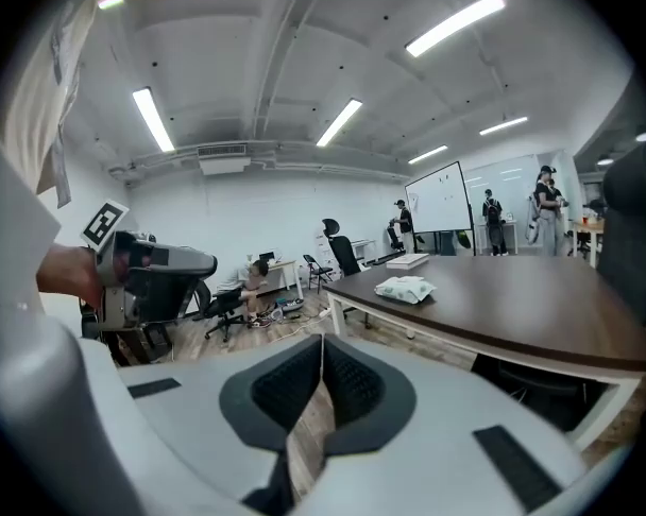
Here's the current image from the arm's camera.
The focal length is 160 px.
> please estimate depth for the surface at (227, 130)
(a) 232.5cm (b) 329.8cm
a
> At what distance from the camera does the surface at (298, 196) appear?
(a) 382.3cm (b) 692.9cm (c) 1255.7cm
a
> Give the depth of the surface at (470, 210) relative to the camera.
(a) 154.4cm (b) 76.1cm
a
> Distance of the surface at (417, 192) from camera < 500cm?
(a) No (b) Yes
b
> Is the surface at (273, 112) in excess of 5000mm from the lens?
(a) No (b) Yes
a
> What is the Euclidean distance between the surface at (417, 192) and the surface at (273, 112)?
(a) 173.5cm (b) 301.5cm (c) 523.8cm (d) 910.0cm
b
